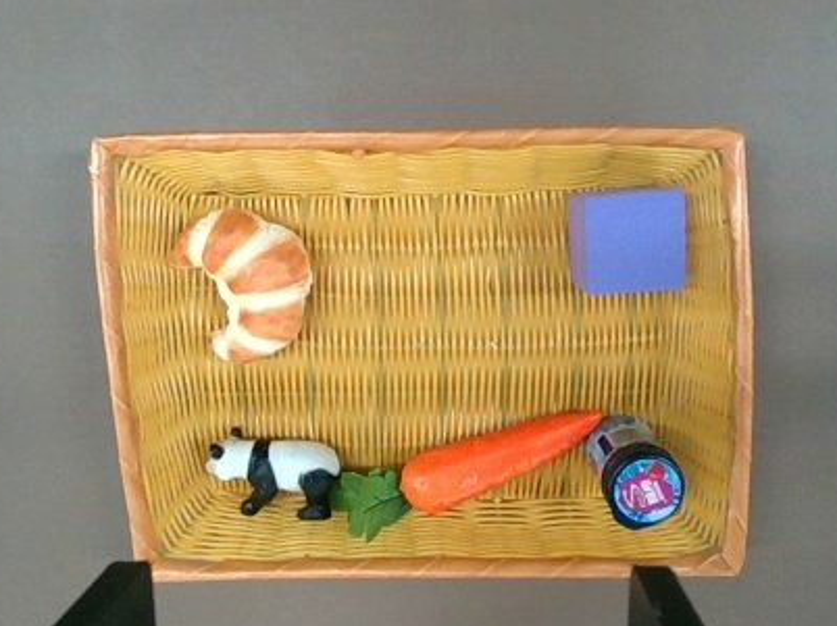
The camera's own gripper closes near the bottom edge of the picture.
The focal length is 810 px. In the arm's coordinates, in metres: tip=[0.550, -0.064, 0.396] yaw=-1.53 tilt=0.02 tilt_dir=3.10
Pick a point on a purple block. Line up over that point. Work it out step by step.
Purple block: pixel (627, 236)
Going straight down, the gripper lands at: (428, 339)
Gap right in the picture ~ 0.123 m
Gap up in the picture ~ 0.069 m
Picture right, in the arm's axes = (cos(yaw), sin(yaw)) = (cos(-1.53), sin(-1.53)) = (0.041, -0.999)
Picture up, in the arm's axes = (-sin(yaw), cos(yaw)) = (0.999, 0.041)
Move = gap right * picture right + gap up * picture up = 0.123 * (0.041, -0.999) + 0.069 * (0.999, 0.041) = (0.074, -0.120) m
New position = tip + move = (0.550, -0.064) + (0.074, -0.120) = (0.624, -0.184) m
Length of the move = sqrt(0.074**2 + (-0.120)**2) = 0.141 m
Lined up before moving (within 0.02 m)? 0.141 >= 0.02, so no
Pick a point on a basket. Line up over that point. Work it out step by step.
Basket: pixel (450, 329)
Going straight down, the gripper lands at: (428, 339)
Gap right in the picture ~ 0.015 m
Gap up in the picture ~ 0.006 m
Picture right, in the arm's axes = (cos(yaw), sin(yaw)) = (cos(-1.53), sin(-1.53)) = (0.041, -0.999)
Picture up, in the arm's axes = (-sin(yaw), cos(yaw)) = (0.999, 0.041)
Move = gap right * picture right + gap up * picture up = 0.015 * (0.041, -0.999) + 0.006 * (0.999, 0.041) = (0.007, -0.015) m
New position = tip + move = (0.550, -0.064) + (0.007, -0.015) = (0.557, -0.079) m
Length of the move = sqrt(0.007**2 + (-0.015)**2) = 0.017 m
Lined up before moving (within 0.02 m)? 0.017 < 0.02, so yes
